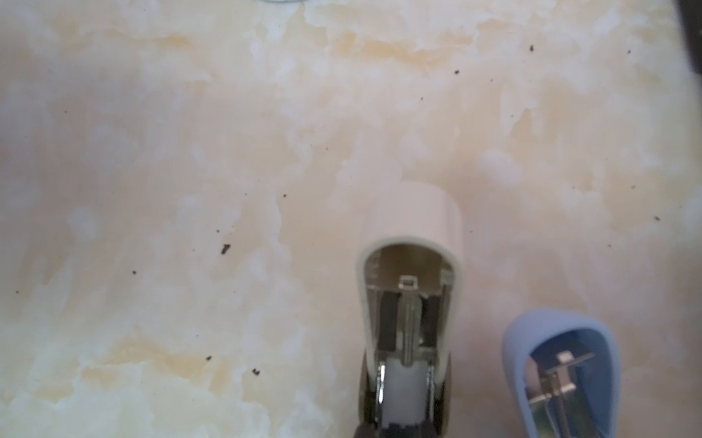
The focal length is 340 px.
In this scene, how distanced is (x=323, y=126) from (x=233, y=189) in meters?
0.045

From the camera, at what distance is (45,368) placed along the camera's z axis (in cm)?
14.1

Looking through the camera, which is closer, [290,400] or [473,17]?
[290,400]

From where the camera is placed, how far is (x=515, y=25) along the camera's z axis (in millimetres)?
147

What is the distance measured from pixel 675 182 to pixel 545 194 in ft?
0.165

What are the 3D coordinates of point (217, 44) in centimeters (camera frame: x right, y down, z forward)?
(-5.9, -7.3, 16.9)

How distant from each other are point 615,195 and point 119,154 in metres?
0.207

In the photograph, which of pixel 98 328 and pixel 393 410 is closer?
pixel 393 410

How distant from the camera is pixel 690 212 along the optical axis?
114 mm

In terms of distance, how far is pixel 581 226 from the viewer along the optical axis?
0.394 feet

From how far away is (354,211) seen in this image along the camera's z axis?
0.449ft

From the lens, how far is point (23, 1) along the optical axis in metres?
0.193

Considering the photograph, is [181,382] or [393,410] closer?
[393,410]

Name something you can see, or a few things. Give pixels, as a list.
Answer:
- white stapler (428, 221)

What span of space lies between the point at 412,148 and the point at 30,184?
0.165 meters

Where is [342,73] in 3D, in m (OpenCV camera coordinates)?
(-0.003, -0.059, 0.154)

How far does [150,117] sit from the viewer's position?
0.537ft

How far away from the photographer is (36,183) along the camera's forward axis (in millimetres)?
164
